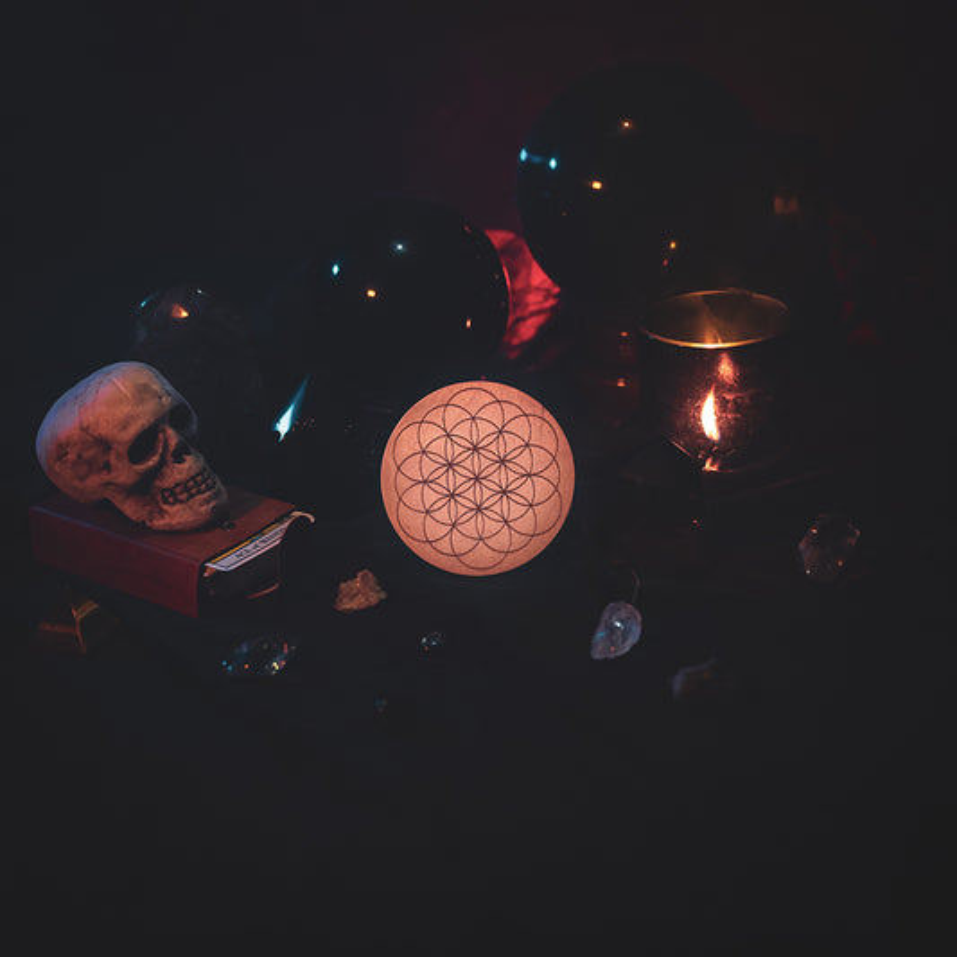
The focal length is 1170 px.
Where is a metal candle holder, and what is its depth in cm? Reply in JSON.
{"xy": [719, 376], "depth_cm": 58.1}
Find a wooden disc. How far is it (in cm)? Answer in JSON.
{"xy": [478, 478], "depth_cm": 54.0}
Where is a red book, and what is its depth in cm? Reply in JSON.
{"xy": [164, 550], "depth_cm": 57.8}
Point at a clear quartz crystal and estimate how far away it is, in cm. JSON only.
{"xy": [259, 658], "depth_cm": 55.0}
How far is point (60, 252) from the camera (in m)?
0.70
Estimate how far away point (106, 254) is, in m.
0.72
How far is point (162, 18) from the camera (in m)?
0.72
